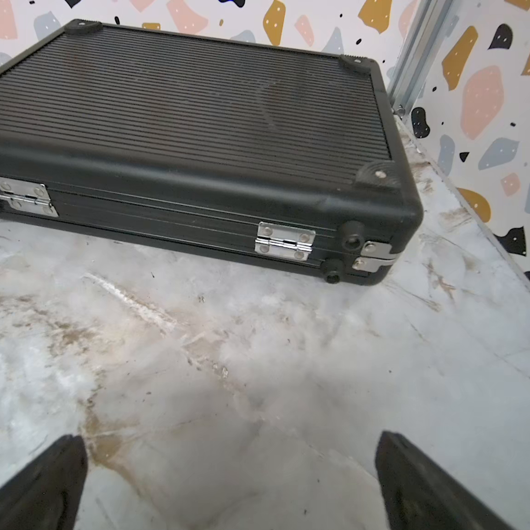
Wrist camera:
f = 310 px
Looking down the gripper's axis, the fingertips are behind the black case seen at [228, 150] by 12.8 centimeters.
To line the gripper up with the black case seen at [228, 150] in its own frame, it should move 0.4 centimeters left and 6.8 centimeters up.
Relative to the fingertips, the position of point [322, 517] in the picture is lower.
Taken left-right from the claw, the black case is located 0.4 centimeters left.
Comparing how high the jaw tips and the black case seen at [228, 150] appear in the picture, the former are lower.
